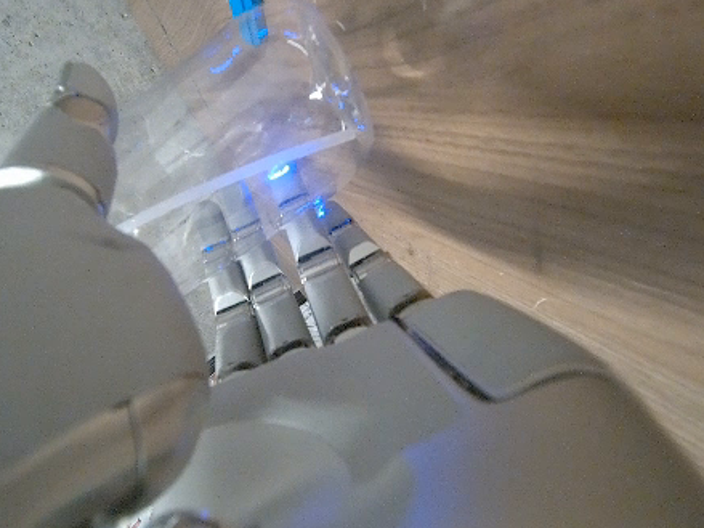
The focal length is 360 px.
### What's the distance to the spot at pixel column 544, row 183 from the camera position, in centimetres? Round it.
The depth is 14 cm.

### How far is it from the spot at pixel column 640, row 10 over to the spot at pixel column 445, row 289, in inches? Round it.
Roughly 6 in in a straight line.

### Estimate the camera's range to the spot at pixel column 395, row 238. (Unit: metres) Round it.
Its depth is about 0.26 m.

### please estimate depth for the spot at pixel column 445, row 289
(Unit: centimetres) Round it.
24 cm from the camera.

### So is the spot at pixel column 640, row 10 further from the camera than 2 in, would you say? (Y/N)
Y

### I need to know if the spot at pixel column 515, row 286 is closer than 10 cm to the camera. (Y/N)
N

